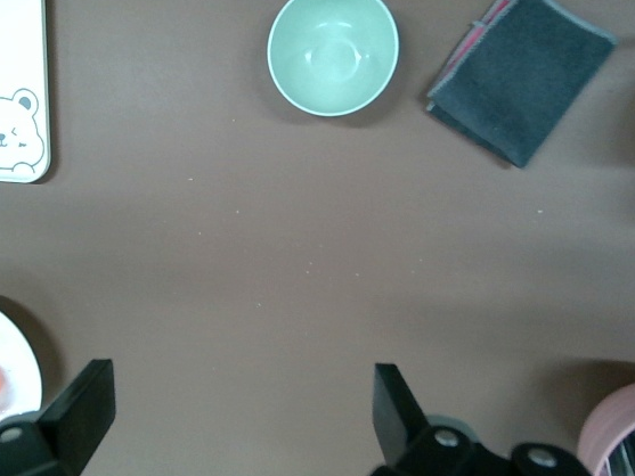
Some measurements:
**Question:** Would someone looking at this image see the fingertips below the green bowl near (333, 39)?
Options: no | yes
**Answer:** yes

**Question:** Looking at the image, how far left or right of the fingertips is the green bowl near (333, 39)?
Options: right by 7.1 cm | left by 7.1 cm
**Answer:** right by 7.1 cm

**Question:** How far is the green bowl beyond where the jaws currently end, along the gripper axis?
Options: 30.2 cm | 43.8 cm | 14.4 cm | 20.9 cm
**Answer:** 30.2 cm

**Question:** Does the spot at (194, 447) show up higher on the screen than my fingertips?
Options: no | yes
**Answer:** no

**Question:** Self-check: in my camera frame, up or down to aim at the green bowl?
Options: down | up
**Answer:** up

